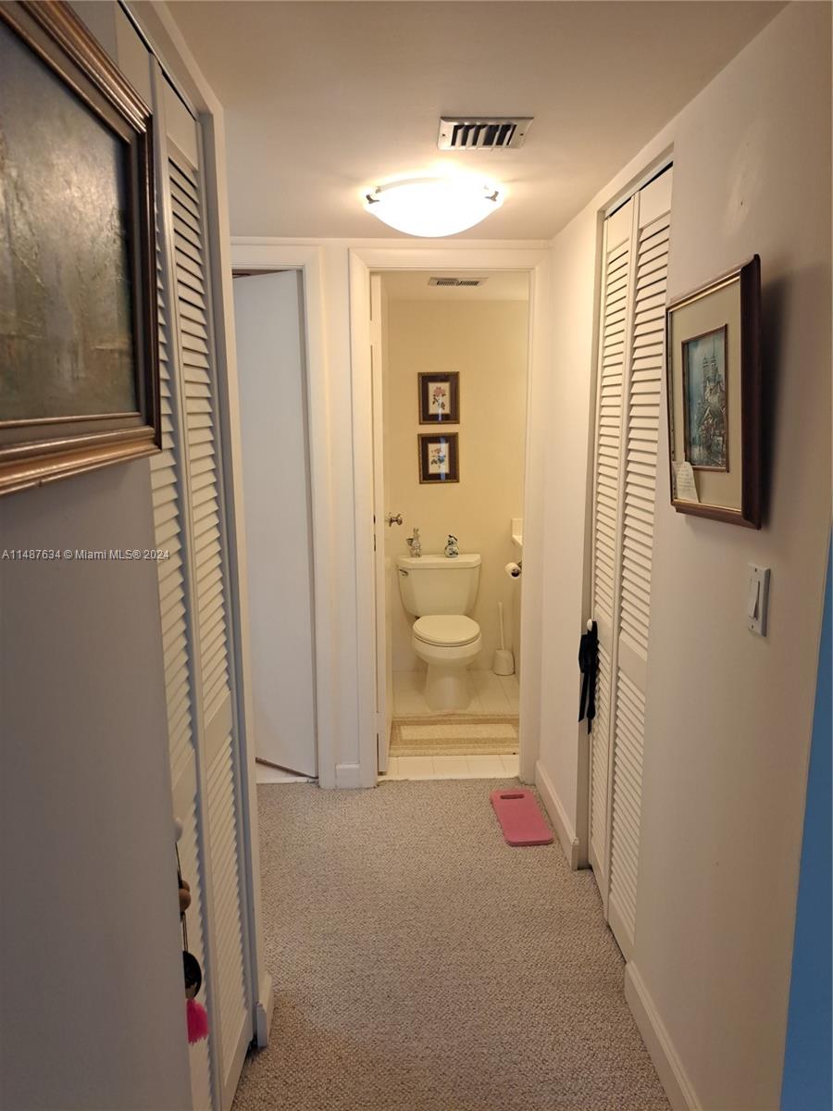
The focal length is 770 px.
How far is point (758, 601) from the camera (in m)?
1.32
